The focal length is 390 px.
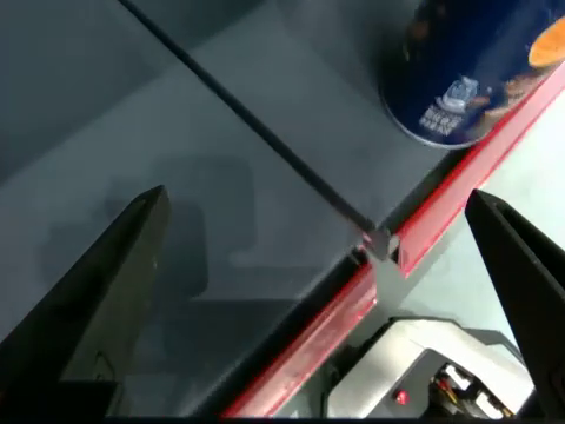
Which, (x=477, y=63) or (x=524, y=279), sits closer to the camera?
(x=524, y=279)

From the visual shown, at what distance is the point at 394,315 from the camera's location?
1088mm

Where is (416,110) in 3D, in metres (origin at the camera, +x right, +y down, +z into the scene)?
(0.066, -0.050, 0.192)

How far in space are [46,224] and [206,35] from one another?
12.9 cm

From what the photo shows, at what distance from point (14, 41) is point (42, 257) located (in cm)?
12.1

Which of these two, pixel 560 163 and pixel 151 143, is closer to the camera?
pixel 151 143

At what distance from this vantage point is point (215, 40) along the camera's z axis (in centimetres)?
21.8

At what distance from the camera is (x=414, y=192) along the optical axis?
196mm

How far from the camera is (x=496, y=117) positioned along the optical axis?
0.606ft

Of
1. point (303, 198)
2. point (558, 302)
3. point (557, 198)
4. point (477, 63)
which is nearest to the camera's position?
point (558, 302)

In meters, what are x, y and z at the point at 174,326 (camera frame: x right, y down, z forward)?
(-0.046, 0.049, 0.165)

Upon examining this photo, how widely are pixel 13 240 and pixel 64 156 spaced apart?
4.5 centimetres

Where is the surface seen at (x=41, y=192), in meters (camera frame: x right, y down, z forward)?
(-0.111, -0.009, 0.180)

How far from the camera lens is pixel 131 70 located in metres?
0.21

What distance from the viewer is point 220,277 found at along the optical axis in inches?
6.83

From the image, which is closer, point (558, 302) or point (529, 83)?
point (558, 302)

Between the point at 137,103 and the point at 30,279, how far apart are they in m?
0.10

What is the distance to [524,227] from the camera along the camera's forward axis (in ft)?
0.35

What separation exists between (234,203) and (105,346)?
0.11 m

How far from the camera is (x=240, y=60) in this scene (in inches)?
8.47

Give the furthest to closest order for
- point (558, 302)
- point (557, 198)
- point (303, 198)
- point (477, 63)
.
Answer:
point (557, 198) > point (303, 198) > point (477, 63) > point (558, 302)

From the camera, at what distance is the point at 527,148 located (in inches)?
50.45

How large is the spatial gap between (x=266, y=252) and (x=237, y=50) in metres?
0.12
